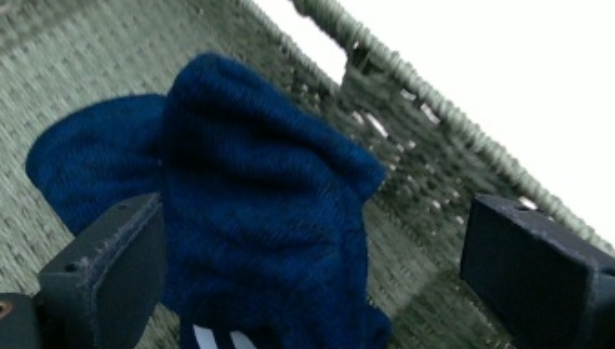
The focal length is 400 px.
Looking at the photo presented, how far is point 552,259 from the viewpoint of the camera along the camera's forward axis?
0.241 feet

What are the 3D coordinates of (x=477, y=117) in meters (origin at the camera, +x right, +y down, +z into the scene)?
(0.115, -0.039, 0.279)

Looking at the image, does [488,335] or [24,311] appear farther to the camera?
[488,335]

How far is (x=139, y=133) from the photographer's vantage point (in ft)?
0.531

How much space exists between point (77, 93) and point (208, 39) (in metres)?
0.097

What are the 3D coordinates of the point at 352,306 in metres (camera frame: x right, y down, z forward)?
(0.014, 0.041, 0.123)

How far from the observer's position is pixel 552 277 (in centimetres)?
7.3

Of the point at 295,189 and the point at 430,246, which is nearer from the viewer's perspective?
the point at 295,189

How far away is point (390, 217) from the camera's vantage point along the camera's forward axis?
0.790ft

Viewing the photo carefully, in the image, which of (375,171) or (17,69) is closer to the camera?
(375,171)

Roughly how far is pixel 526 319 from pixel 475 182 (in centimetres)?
8.2

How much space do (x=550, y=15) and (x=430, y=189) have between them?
0.710ft

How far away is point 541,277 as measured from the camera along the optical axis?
0.248ft

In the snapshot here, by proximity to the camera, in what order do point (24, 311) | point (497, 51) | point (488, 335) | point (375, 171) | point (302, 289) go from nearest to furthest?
point (24, 311)
point (302, 289)
point (375, 171)
point (488, 335)
point (497, 51)

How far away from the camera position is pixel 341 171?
0.143 metres

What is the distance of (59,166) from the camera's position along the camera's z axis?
5.90 inches

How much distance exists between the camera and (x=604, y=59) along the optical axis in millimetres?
302

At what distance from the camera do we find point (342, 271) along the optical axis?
4.88 inches

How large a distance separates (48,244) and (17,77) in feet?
0.406

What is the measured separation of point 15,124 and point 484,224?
0.928 feet

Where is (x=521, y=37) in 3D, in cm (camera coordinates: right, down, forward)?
(15.6, -10.0, 30.3)

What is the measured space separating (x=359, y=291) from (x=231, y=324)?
47 mm

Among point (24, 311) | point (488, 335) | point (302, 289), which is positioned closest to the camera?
point (24, 311)
